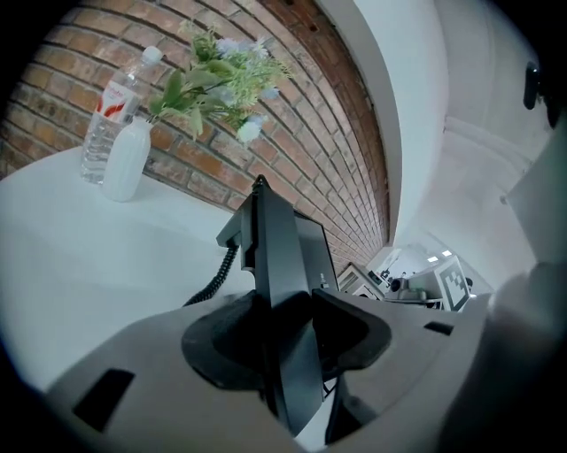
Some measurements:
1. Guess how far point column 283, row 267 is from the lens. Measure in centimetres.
10.3cm
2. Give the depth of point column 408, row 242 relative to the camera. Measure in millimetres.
2241mm
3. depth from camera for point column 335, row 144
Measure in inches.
18.1in
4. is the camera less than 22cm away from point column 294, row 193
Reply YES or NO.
NO
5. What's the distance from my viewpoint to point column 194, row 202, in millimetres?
311mm
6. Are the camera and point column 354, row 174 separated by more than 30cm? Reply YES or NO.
YES
